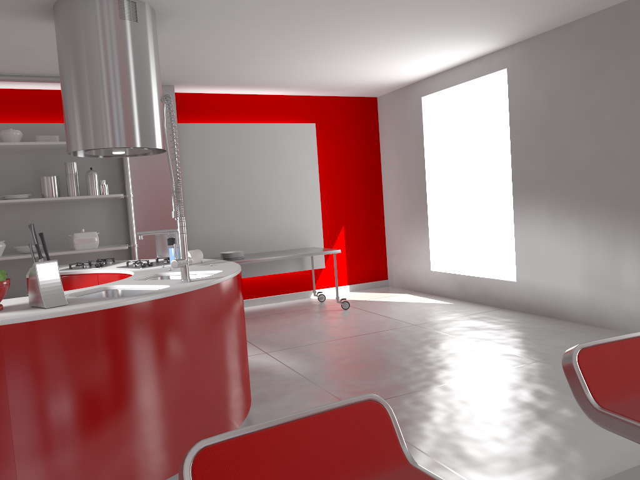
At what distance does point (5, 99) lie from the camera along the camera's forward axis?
5.68 metres

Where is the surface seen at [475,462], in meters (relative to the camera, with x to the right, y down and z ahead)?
(0.70, 1.01, 2.50)

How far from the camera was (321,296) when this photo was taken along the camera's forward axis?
682cm

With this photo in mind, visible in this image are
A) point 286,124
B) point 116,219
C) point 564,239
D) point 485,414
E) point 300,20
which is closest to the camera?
point 485,414

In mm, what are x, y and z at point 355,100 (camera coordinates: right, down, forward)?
(481, -1859, 7411)

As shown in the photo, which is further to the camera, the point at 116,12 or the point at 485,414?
the point at 116,12

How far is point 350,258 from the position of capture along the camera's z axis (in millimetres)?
7450

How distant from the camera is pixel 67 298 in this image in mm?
2377

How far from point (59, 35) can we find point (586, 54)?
402 centimetres

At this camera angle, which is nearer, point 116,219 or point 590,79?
point 590,79

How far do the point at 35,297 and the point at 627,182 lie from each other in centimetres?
422

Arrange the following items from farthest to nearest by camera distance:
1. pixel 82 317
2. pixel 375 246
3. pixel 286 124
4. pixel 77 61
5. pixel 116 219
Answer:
pixel 375 246, pixel 286 124, pixel 116 219, pixel 77 61, pixel 82 317

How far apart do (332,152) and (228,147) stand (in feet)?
4.97

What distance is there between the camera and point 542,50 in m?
4.99

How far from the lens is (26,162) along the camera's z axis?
5.51m

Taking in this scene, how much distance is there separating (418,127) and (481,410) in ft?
14.3

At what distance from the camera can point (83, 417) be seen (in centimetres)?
210

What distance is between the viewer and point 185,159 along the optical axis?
243 inches

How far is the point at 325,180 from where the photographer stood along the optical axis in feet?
23.8

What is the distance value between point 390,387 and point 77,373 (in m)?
2.06

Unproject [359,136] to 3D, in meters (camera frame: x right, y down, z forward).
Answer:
(0.53, -1.39, 7.45)

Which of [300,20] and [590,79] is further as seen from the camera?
[590,79]

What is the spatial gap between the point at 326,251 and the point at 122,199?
225 cm
